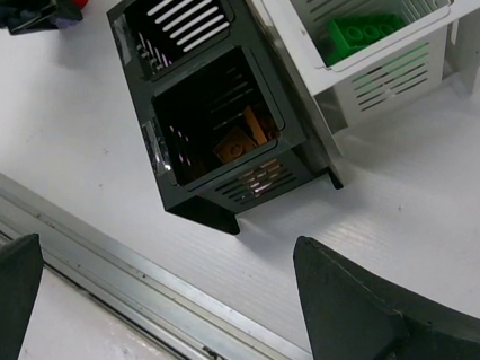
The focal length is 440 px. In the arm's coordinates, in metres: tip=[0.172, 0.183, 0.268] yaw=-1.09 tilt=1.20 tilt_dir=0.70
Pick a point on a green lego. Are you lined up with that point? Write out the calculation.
Green lego: pixel (349, 34)
Where the gripper would land if lowered straight down: (328, 286)
Error right in the picture ≈ 0.046 m
Error up in the picture ≈ 0.185 m
Picture right, in the arm's axes = (cos(yaw), sin(yaw)) = (cos(-1.09), sin(-1.09)) = (0.462, -0.887)
Picture up, in the arm's axes = (-sin(yaw), cos(yaw)) = (0.887, 0.462)
Move = error right × picture right + error up × picture up = 0.046 × (0.462, -0.887) + 0.185 × (0.887, 0.462) = (0.185, 0.045) m
New position = tip + move = (0.172, 0.183) + (0.185, 0.045) = (0.357, 0.228) m
Length of the move = √(0.185² + 0.045²) = 0.190 m
Lined up (within 0.02 m)? 0.190 ≥ 0.02, so no
